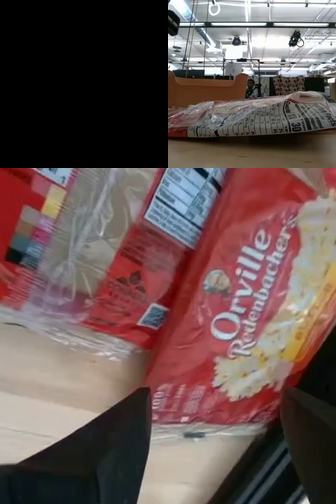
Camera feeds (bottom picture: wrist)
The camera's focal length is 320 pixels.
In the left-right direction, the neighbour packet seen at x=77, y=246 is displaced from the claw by 5.3 cm left.
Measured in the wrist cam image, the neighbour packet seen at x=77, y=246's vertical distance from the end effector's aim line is 4.9 cm up.
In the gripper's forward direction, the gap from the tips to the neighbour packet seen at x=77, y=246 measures 2.9 cm.
